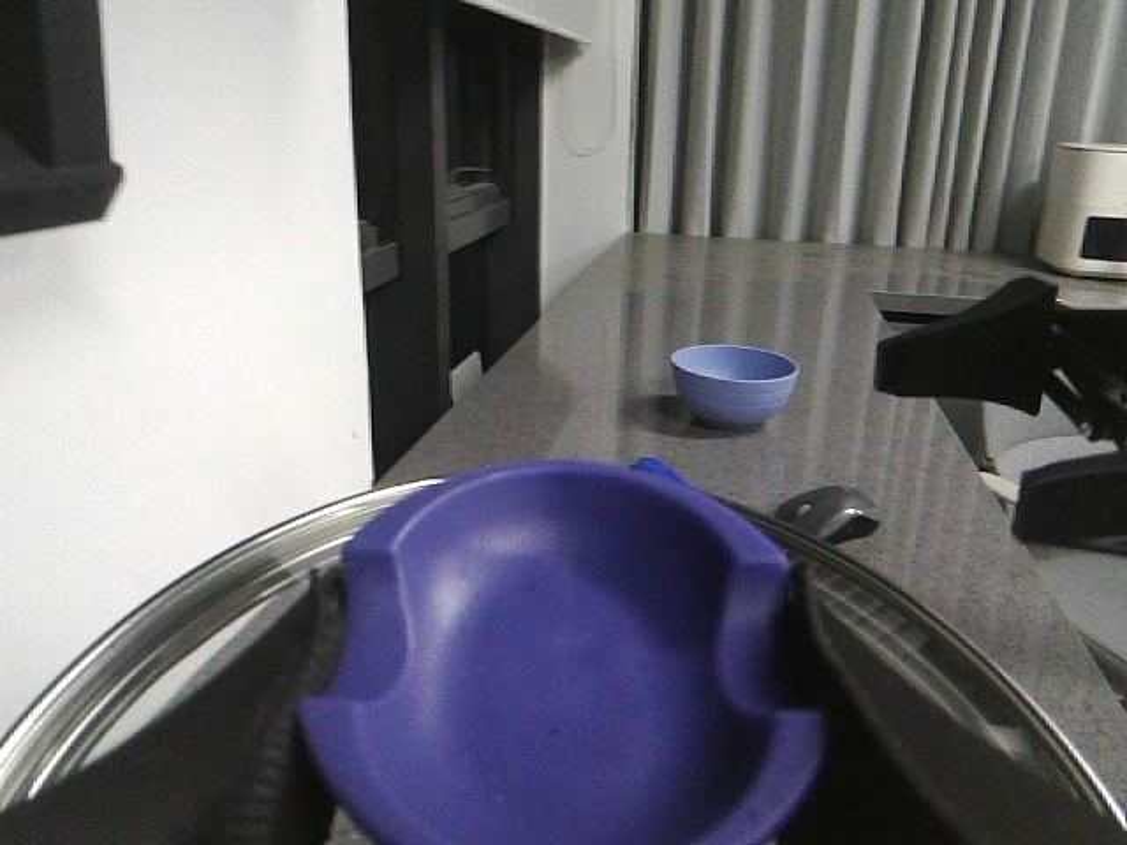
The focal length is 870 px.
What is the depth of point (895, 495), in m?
0.851
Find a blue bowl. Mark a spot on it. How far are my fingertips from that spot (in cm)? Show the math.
Where the fingertips would meet: pixel (561, 633), depth ≈ 11.6 cm
Blue bowl: pixel (733, 386), depth ≈ 94.9 cm
Forward = object depth - fingertip depth = 94.9 - 11.6 = 83.3 cm
Right of the fingertips ≈ 18.5 cm
Down from the fingertips ≈ -3.4 cm
Total distance = √(forward² + right² + down²) = √(83.3² + 18.5² + (-3.4)²) = 85.4 cm
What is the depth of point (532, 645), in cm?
10.9
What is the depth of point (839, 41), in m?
2.274
